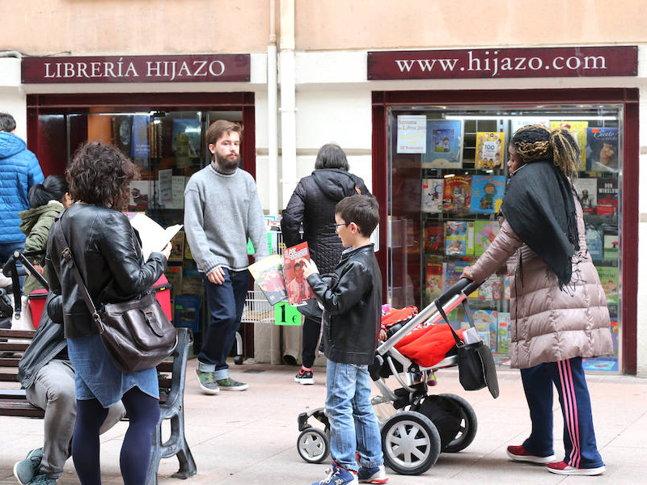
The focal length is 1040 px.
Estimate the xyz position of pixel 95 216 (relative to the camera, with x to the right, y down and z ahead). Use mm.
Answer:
(-952, -110, 4355)

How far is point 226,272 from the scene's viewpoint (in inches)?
309

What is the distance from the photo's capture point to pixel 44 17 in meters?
9.34

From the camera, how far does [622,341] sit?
853cm

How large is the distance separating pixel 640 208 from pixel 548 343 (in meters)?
3.39

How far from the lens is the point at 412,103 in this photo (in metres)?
8.85

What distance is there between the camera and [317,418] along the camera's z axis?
5645 mm

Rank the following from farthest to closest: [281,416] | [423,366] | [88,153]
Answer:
[281,416], [423,366], [88,153]

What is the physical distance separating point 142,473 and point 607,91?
217 inches

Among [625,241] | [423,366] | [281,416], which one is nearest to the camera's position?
[423,366]

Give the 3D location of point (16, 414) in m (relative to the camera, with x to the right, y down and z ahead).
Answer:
(-1.54, 0.86, 5.24)

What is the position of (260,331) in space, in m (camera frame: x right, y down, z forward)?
(-0.55, 0.78, 9.14)

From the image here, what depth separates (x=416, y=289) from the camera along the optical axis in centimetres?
920

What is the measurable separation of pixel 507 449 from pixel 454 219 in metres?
3.54

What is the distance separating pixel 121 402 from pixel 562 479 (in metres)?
2.29

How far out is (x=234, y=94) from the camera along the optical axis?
919 centimetres

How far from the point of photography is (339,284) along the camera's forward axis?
503 centimetres

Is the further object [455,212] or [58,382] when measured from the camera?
[455,212]

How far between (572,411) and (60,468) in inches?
102

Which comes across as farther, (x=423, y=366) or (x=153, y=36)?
(x=153, y=36)

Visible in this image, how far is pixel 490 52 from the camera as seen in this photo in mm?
8414

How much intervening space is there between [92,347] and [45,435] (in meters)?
0.72
